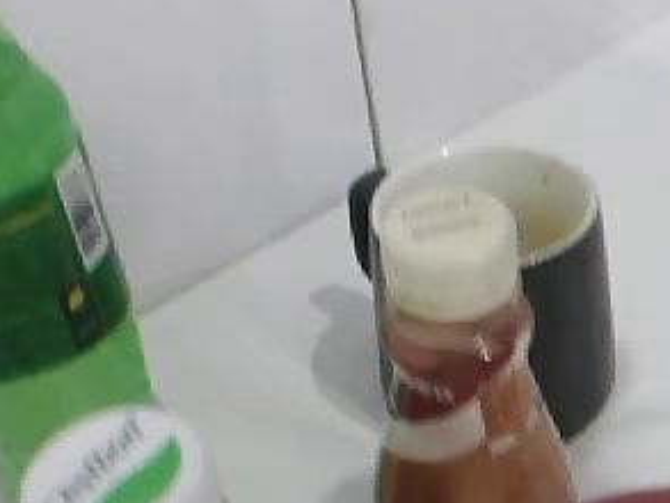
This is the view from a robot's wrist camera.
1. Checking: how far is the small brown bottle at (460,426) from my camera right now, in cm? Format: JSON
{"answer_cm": 28}
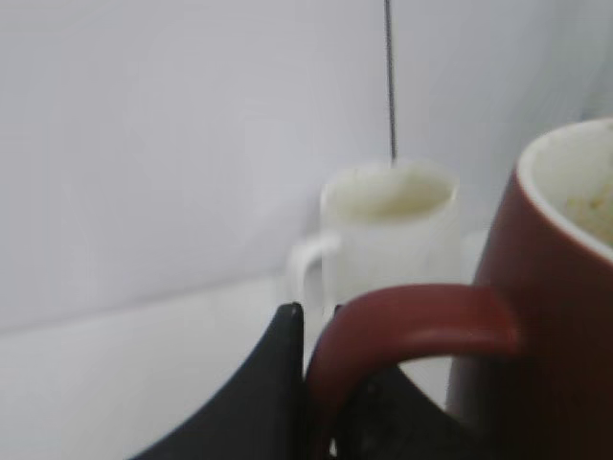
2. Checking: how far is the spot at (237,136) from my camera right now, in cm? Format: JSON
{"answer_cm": 32}
